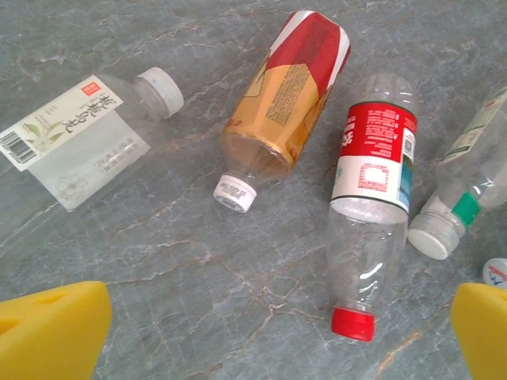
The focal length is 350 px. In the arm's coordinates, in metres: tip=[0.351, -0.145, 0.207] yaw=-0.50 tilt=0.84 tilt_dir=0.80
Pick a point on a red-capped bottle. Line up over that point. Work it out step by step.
Red-capped bottle: pixel (372, 223)
Spot straight below the gripper: (215, 296)
Error right in the image ≈ 0.110 m
Error up in the image ≈ 0.051 m
Image right, in the arm's axes = (cos(yaw), sin(yaw)) = (cos(-0.50), sin(-0.50)) = (0.878, -0.479)
Image up, in the arm's axes = (-sin(yaw), cos(yaw)) = (0.479, 0.878)
Move = error right × image right + error up × image up = 0.110 × (0.878, -0.479) + 0.051 × (0.479, 0.878) = (0.121, -0.008) m
Target = tip + move = (0.351, -0.145) + (0.121, -0.008) = (0.472, -0.153) m
Length of the move = √(0.121² + (-0.008)²) = 0.121 m
Lined up before moving (within 0.02 m)? 0.121 ≥ 0.02, so no
